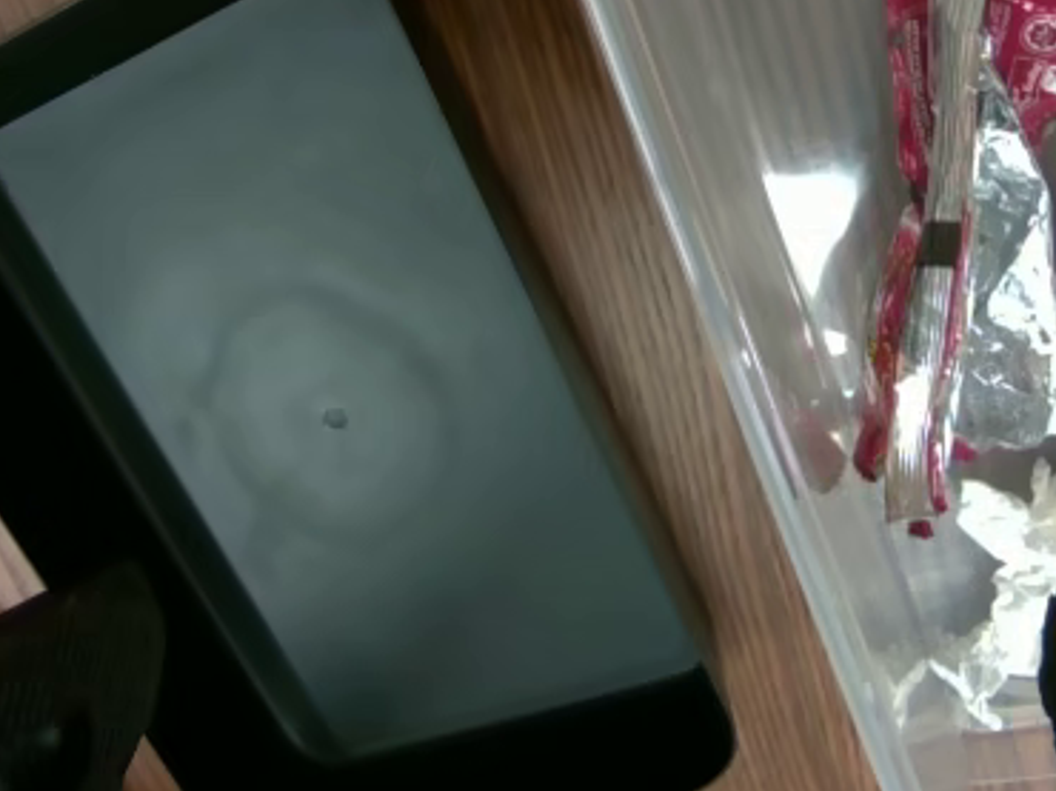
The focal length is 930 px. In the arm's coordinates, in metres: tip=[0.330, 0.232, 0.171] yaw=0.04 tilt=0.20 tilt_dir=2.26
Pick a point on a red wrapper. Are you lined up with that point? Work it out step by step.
Red wrapper: at (1048, 24)
Where the gripper would land: (677, 222)
Error right in the image ≈ 0.080 m
Error up in the image ≈ 0.057 m
Image right, in the arm's axes = (cos(yaw), sin(yaw)) = (cos(0.04), sin(0.04)) = (0.999, 0.040)
Image up, in the arm's axes = (-sin(yaw), cos(yaw)) = (-0.040, 0.999)
Move = error right × image right + error up × image up = 0.080 × (0.999, 0.040) + 0.057 × (-0.040, 0.999) = (0.078, 0.060) m
Target = tip + move = (0.330, 0.232) + (0.078, 0.060) = (0.408, 0.292) m
Distance to move = √(0.078² + 0.060²) = 0.098 m
Lined up (within 0.02 m)? 0.098 ≥ 0.02, so no
